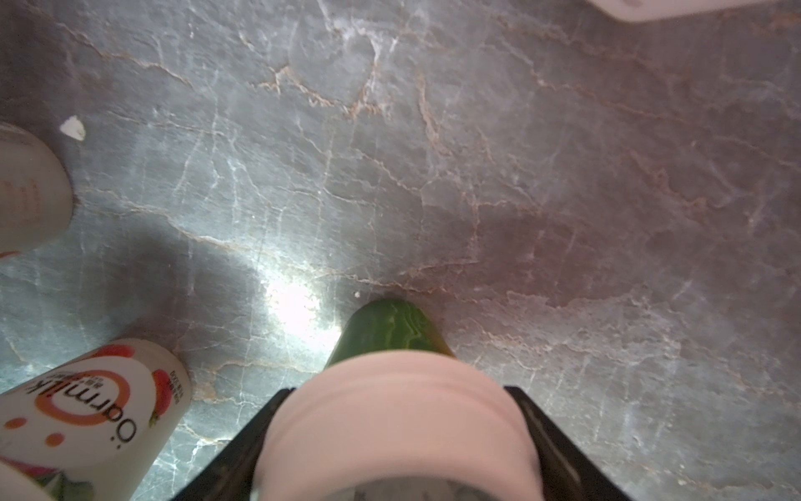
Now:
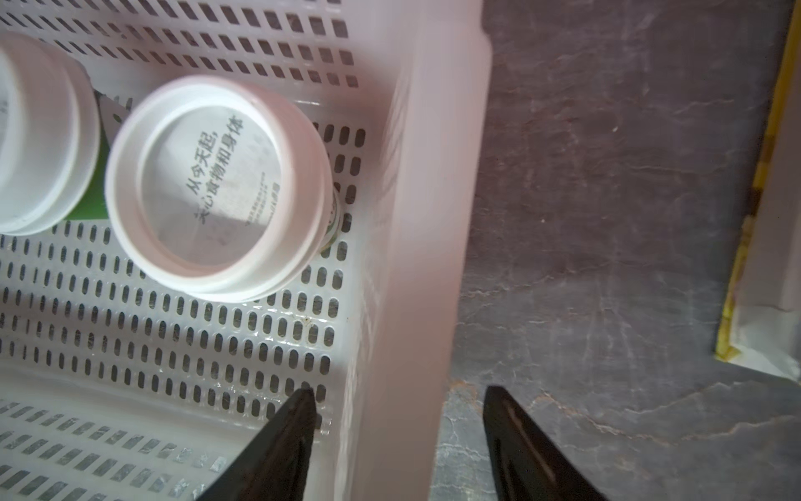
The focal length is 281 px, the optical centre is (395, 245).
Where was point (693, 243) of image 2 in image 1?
out of view
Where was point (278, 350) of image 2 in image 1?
out of view
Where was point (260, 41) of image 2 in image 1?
out of view
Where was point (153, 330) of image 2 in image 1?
out of view
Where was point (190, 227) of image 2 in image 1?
out of view
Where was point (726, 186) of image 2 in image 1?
out of view
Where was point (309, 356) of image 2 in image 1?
out of view
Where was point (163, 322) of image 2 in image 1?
out of view
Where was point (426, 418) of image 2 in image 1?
moved
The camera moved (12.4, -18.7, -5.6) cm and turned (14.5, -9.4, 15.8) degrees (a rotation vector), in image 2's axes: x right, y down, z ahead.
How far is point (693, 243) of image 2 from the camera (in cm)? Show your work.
In image 1: out of view, so can't triangulate
Depth by eye ≈ 15.4 cm
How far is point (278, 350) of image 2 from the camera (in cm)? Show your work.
In image 1: out of view, so can't triangulate
Depth by eye ≈ 17.1 cm
